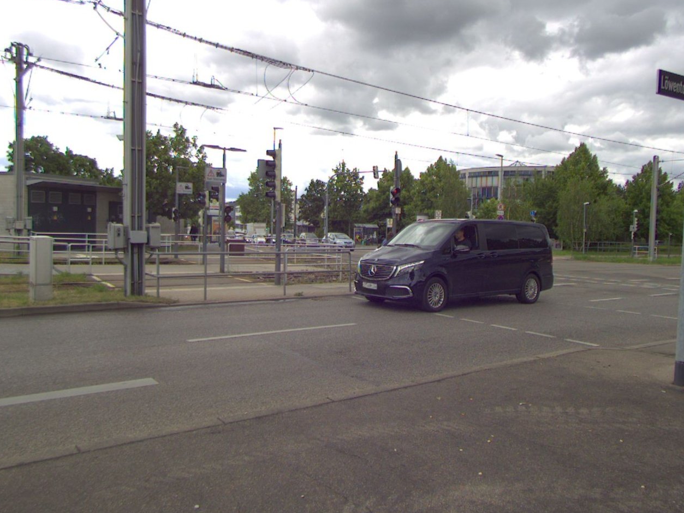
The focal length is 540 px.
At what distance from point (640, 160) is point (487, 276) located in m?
68.4

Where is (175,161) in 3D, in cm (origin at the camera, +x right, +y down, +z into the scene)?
(-946, -514, 2972)

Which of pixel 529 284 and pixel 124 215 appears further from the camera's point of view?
pixel 529 284

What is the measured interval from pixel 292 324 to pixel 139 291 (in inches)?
171

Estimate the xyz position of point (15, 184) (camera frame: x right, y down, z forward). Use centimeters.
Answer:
(-1348, -282, 2118)

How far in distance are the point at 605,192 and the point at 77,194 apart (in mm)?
53935

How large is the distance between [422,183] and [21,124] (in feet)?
200

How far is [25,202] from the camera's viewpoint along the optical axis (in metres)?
25.8

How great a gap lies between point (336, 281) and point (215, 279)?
3.48 metres

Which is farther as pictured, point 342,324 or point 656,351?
point 342,324

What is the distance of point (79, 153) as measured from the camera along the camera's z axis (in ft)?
183

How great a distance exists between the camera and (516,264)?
1244 centimetres

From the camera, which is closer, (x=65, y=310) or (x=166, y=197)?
(x=65, y=310)

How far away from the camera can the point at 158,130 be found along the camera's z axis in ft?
101

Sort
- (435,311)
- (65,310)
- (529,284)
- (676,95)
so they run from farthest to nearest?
(529,284), (435,311), (65,310), (676,95)

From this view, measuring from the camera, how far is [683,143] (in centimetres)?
517

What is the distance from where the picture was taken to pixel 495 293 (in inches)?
536

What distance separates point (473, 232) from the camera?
12.4 m

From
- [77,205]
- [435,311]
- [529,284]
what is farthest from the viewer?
[77,205]

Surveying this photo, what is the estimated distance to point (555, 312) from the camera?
1049 cm

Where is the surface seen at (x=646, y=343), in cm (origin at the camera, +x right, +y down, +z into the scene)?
(409, 112, 761)

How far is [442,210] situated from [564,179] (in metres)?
13.1

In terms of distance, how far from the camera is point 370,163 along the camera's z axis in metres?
41.9
